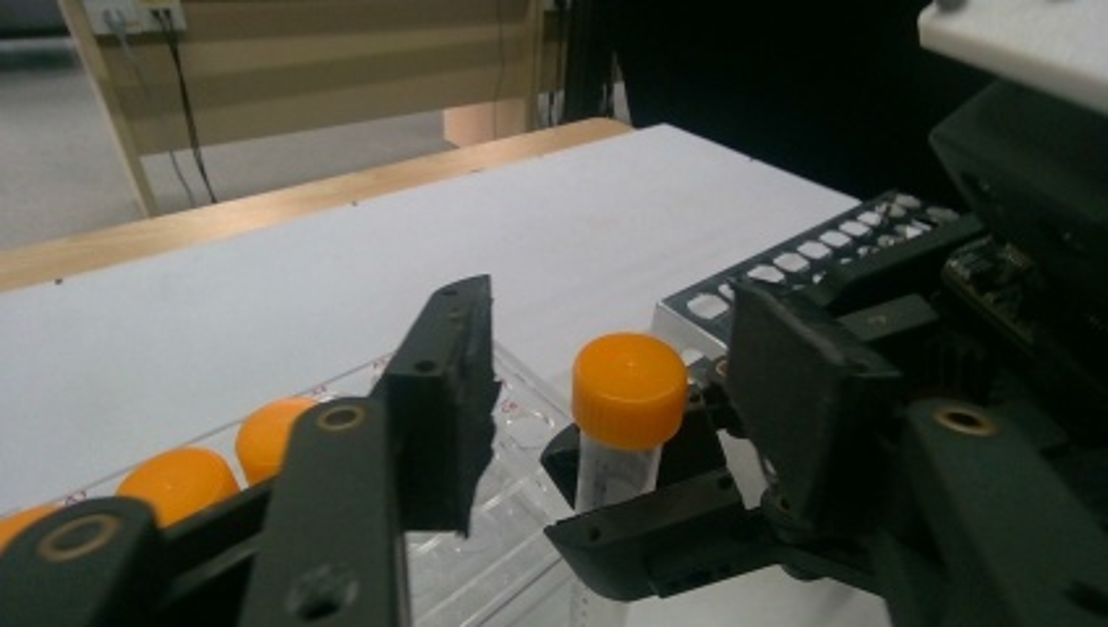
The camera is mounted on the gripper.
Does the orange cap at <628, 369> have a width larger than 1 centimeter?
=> Yes
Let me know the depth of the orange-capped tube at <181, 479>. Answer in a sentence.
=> The depth is 11.2 centimeters.
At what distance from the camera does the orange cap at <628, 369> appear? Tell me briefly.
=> Somewhere near 10.4 centimeters.
